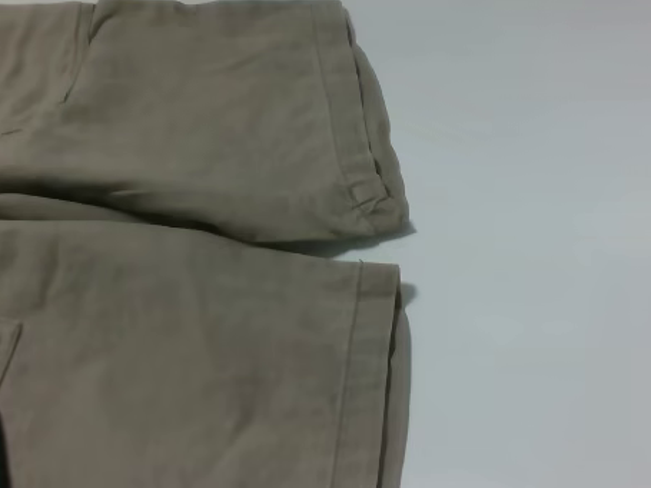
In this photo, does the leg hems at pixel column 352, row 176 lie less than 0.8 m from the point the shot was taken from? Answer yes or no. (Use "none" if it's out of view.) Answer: yes
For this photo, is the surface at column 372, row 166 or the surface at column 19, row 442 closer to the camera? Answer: the surface at column 19, row 442
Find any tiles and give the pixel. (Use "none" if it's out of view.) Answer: none
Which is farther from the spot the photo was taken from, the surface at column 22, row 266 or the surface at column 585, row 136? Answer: the surface at column 585, row 136
